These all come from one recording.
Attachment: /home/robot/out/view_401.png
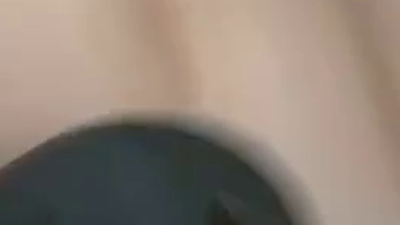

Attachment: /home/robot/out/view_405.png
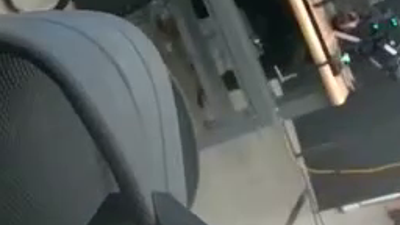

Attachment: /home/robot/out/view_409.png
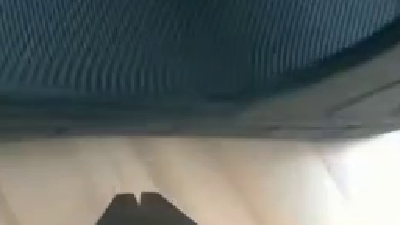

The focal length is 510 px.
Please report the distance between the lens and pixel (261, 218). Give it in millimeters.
144 millimeters

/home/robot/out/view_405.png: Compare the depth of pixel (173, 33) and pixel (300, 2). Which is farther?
Pixel (173, 33)

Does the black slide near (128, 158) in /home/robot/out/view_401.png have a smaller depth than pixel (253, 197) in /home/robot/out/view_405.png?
Yes

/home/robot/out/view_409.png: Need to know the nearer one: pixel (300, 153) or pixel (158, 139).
Pixel (158, 139)

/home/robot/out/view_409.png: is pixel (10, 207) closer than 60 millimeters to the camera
No

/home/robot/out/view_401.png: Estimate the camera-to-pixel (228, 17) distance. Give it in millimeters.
266 millimeters

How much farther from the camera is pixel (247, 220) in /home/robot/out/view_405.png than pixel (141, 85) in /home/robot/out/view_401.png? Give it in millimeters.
2826 millimeters

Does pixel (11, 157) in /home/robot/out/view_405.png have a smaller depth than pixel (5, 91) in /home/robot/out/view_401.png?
Yes

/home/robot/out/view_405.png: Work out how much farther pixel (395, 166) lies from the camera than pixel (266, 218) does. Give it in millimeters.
792 millimeters

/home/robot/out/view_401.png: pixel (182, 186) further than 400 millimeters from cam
No

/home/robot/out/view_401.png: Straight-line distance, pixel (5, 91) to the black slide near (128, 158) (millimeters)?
62 millimeters

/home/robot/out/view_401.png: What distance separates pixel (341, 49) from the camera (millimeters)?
301 millimeters

